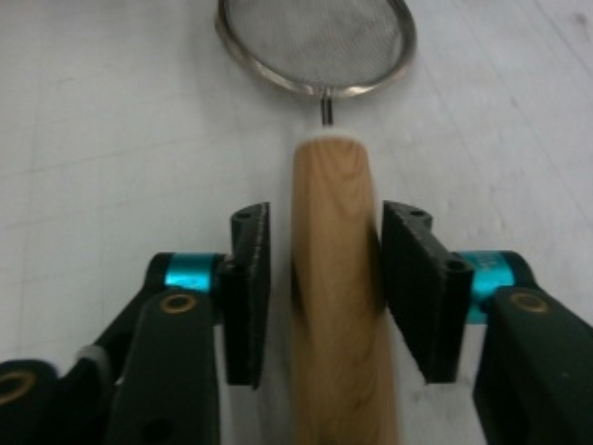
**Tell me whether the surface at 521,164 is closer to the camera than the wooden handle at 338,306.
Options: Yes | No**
No

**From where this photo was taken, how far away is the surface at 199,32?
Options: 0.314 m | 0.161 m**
0.161 m

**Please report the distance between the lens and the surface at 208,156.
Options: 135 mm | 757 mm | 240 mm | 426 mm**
135 mm

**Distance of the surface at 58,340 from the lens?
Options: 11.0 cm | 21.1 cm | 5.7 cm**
11.0 cm

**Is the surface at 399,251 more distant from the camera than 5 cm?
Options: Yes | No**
Yes

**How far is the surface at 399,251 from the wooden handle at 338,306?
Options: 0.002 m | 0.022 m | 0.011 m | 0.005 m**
0.022 m

